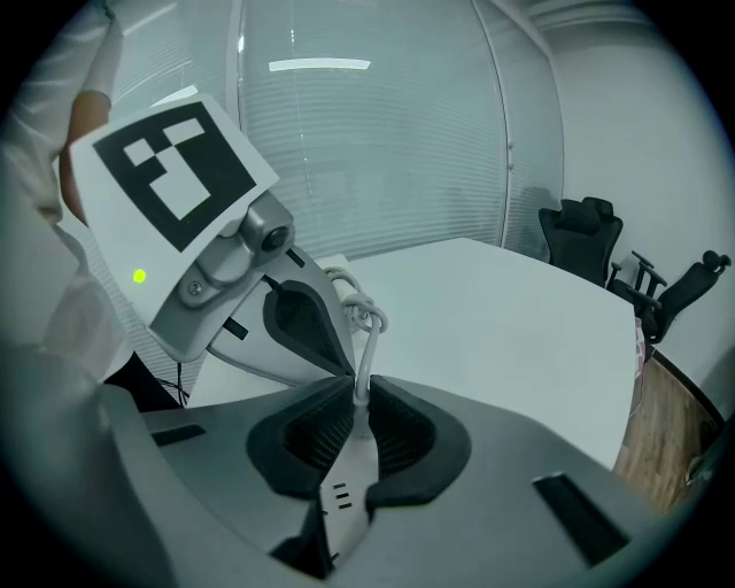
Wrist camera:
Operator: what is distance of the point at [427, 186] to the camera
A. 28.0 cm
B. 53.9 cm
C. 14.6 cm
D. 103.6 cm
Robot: B. 53.9 cm
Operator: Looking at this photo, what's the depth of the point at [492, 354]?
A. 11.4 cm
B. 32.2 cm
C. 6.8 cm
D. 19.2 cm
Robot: D. 19.2 cm
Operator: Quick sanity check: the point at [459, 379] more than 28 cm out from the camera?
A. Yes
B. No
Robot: B. No
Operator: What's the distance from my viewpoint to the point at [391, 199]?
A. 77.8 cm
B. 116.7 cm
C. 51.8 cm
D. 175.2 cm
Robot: C. 51.8 cm
